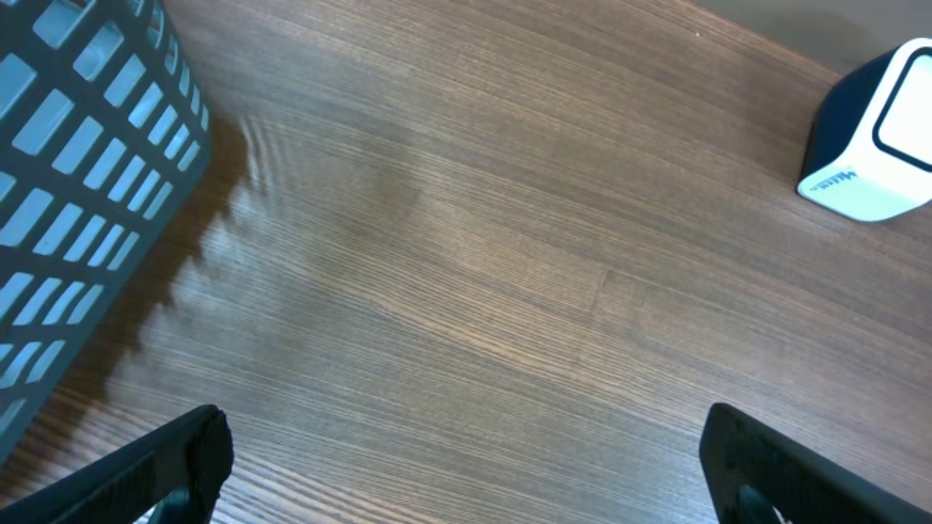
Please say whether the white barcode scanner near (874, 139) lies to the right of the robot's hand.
Yes.

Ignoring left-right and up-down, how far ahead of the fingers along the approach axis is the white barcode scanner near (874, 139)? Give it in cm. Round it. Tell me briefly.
Close to 30 cm.

